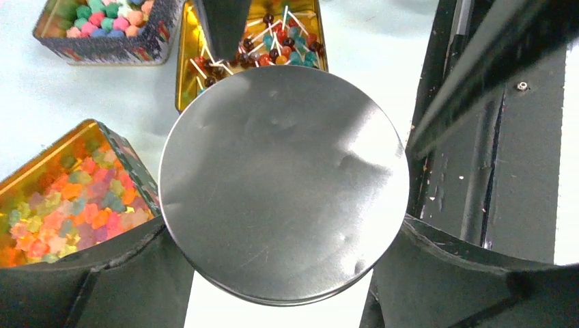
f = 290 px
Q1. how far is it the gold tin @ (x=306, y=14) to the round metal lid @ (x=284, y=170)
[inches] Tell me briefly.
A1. About 14.1 inches.

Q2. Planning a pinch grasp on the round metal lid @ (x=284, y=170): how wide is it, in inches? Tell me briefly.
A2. 3.2 inches or so.

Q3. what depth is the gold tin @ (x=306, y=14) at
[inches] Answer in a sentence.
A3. The gold tin @ (x=306, y=14) sits about 15.4 inches away.

